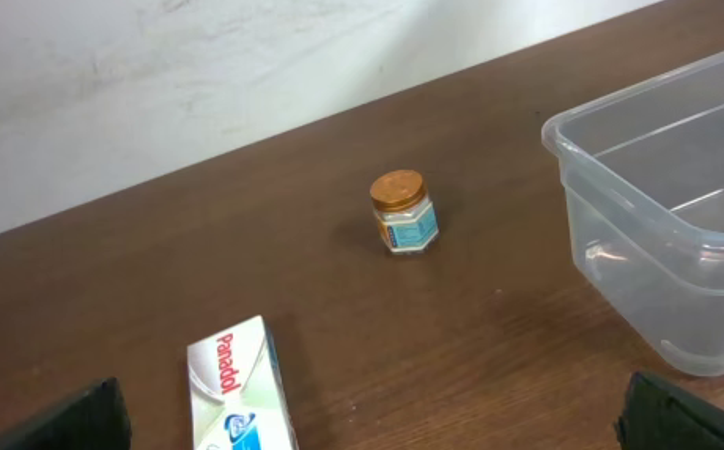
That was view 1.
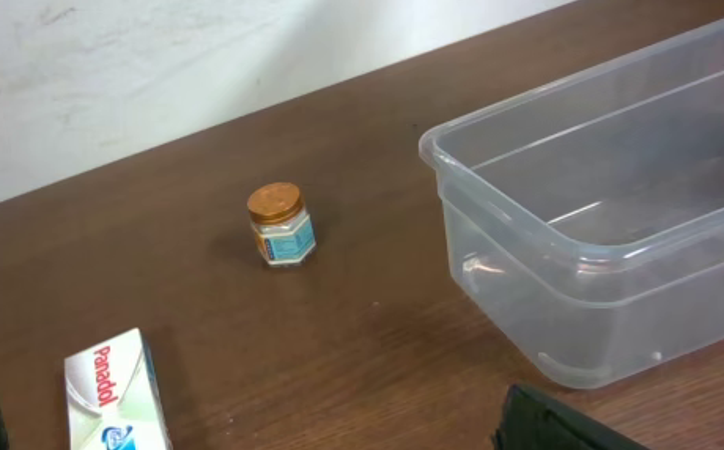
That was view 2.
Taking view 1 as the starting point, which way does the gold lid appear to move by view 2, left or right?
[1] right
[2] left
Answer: [2]
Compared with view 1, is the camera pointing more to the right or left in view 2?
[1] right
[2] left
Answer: [1]
